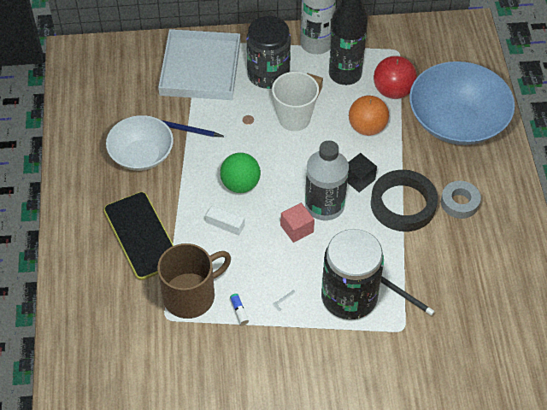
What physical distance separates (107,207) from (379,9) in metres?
0.786

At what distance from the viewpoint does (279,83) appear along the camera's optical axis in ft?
5.949

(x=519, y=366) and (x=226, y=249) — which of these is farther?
(x=226, y=249)

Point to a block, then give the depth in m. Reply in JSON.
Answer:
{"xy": [361, 172], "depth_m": 1.744}

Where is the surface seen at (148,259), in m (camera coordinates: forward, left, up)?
(1.685, 0.197, -0.086)

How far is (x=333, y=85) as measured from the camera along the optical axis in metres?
1.902

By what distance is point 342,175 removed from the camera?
65.15 inches

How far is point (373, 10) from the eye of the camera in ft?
7.227

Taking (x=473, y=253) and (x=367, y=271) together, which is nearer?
(x=367, y=271)

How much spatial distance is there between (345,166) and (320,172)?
4.2 centimetres

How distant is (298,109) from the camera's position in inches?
70.04

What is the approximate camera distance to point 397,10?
2209mm

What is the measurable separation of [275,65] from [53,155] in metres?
0.409

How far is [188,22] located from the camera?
2.182 m

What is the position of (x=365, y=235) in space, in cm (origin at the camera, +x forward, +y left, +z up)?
(156.5, -13.4, -4.4)

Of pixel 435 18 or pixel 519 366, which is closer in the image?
pixel 519 366

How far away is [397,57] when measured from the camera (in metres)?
1.851

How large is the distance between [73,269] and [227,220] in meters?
0.254
